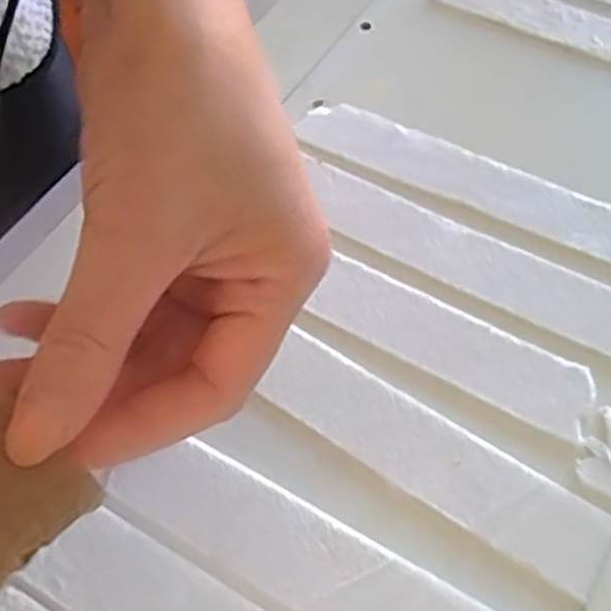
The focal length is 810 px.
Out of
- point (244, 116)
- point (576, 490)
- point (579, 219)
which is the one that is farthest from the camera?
point (579, 219)

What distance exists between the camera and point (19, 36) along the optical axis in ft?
1.403

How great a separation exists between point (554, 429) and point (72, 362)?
165 mm

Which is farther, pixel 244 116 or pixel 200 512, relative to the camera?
pixel 200 512

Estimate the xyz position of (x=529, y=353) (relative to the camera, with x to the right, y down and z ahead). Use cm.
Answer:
(8.3, 1.7, 29.6)

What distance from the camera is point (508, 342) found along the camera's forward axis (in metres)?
0.299

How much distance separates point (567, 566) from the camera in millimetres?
257

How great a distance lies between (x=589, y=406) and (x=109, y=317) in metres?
0.172

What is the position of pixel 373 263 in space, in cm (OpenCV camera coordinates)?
(2.7, -1.7, 31.8)

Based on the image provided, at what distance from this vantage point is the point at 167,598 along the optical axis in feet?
0.861

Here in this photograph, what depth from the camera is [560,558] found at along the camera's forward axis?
0.259m

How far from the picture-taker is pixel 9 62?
0.428 m

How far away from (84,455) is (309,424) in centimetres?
9.8

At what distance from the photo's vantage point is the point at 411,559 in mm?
262

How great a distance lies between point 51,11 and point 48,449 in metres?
0.318

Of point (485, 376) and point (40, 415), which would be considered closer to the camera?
point (40, 415)

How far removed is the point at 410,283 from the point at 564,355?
0.064 meters

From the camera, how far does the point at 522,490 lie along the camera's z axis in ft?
0.891

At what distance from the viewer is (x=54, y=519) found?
0.197 metres

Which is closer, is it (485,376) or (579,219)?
(485,376)

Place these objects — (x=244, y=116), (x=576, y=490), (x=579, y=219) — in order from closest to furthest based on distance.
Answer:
(x=244, y=116)
(x=576, y=490)
(x=579, y=219)

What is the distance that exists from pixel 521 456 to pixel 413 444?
0.121 feet

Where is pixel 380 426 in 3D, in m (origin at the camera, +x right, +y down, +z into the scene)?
(0.027, 0.041, 0.286)
